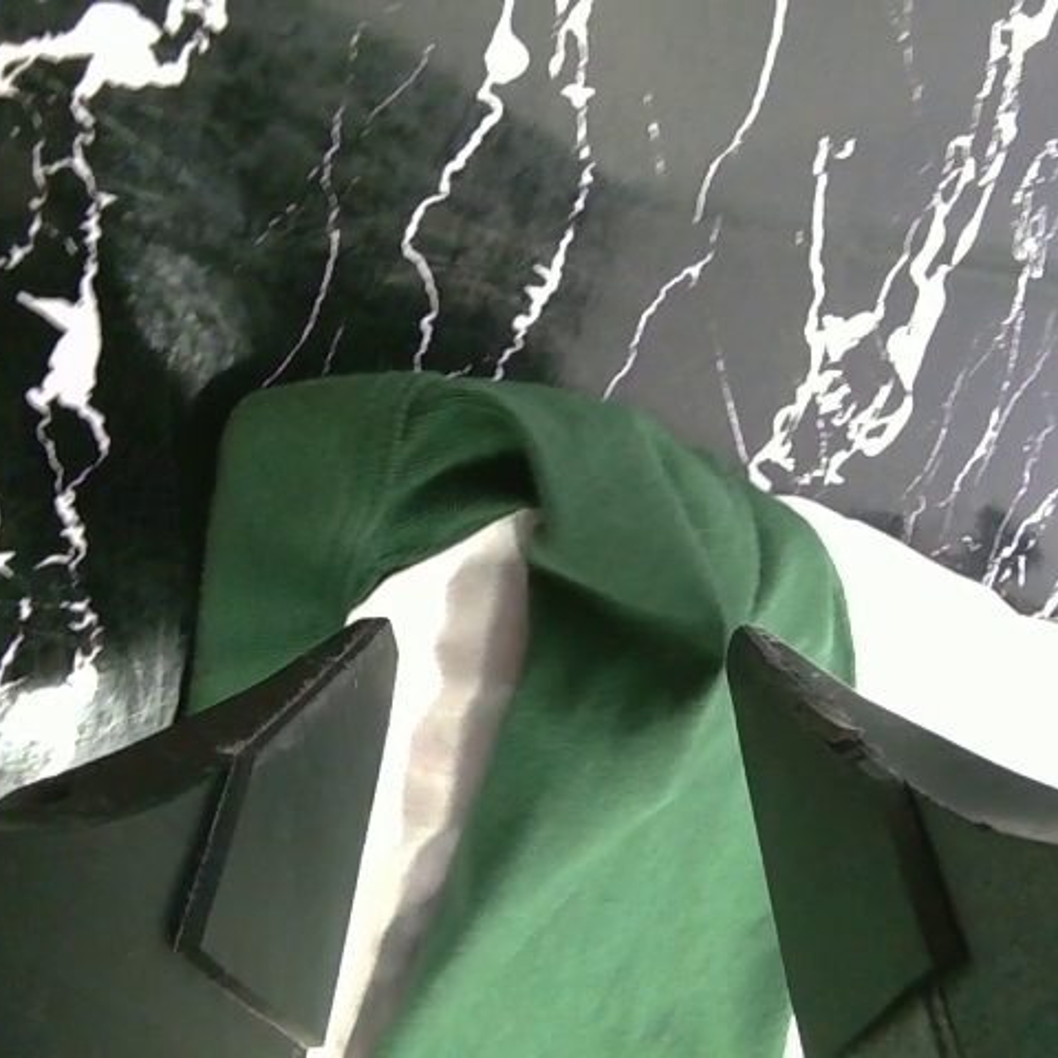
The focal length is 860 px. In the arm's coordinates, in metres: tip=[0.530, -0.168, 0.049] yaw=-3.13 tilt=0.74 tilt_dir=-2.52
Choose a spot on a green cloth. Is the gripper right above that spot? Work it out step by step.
Green cloth: pixel (635, 792)
Going straight down, the gripper lands at: (534, 627)
Offset right in the image ≈ 0.008 m
Offset up in the image ≈ -0.027 m
Image right, in the arm's axes = (cos(yaw), sin(yaw)) = (cos(-3.13), sin(-3.13)) = (-1.000, -0.012)
Image up, in the arm's axes = (-sin(yaw), cos(yaw)) = (0.012, -1.000)
Move = offset right × image right + offset up × image up = 0.008 × (-1.000, -0.012) + (-0.027) × (0.012, -1.000) = (-0.008, 0.027) m
Target = tip + move = (0.530, -0.168) + (-0.008, 0.027) = (0.522, -0.141) m
Distance to move = √((-0.008)² + 0.027²) = 0.028 m
Lined up (within 0.02 m)? 0.028 ≥ 0.02, so no
